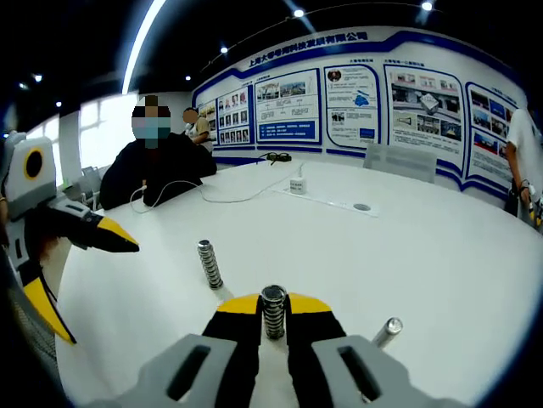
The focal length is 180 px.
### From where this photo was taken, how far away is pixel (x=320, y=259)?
Approximately 22.0 centimeters

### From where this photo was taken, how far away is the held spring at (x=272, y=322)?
Approximately 11.0 centimeters

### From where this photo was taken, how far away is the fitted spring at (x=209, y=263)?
Approximately 16.4 centimeters

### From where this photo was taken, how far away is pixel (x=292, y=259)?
Approximately 22.3 centimeters

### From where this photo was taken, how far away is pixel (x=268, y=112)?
Approximately 249.1 centimeters

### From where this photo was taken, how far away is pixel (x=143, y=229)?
Approximately 30.2 centimeters

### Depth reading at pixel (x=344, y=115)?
Approximately 179.8 centimeters

